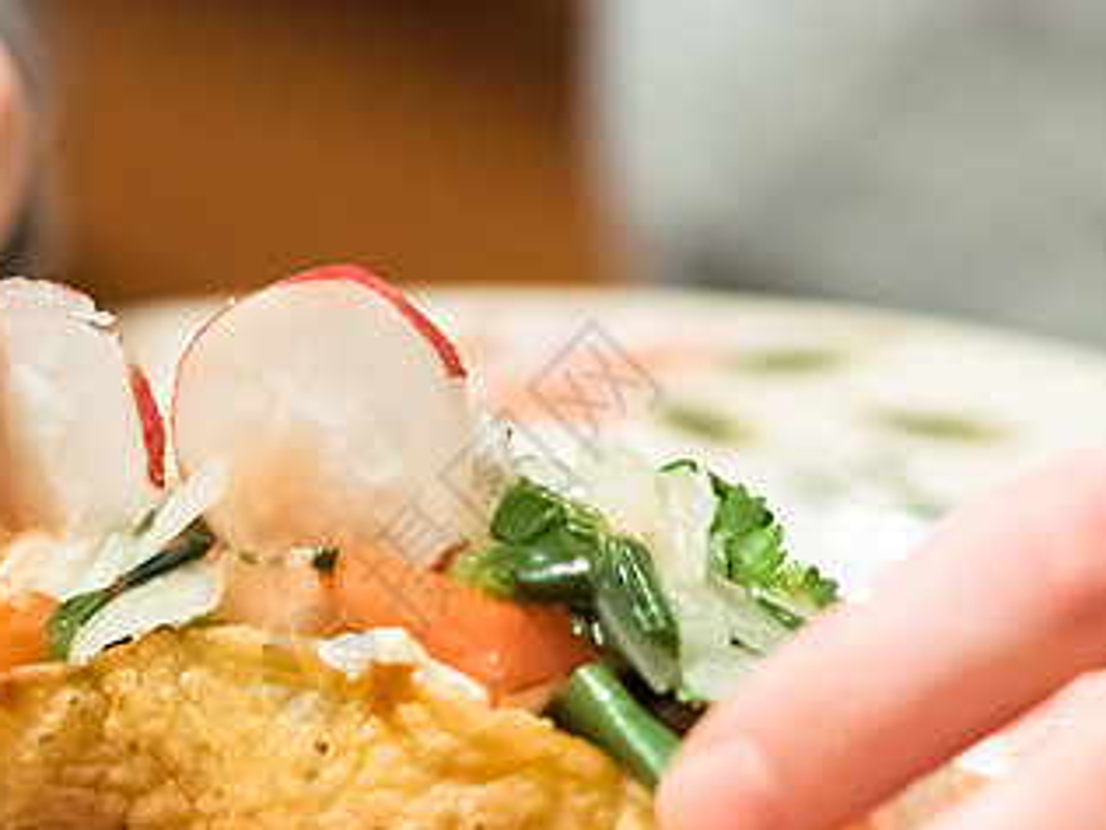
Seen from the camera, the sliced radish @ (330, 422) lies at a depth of 11.5 inches.
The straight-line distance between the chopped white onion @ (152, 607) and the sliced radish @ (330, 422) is 1.1 inches.
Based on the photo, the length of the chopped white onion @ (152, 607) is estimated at 0.7 inches.
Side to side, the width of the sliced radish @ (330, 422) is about 1.4 inches.
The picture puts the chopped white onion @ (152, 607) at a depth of 11.6 inches.
